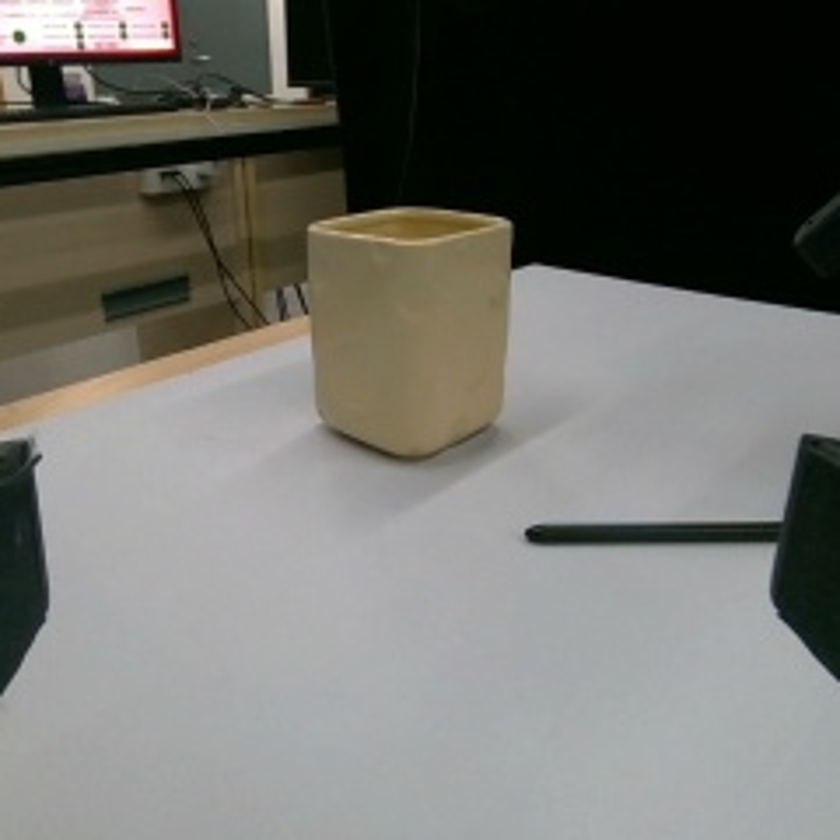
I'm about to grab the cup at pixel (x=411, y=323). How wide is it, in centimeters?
9.6cm
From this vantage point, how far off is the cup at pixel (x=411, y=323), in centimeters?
34.2cm
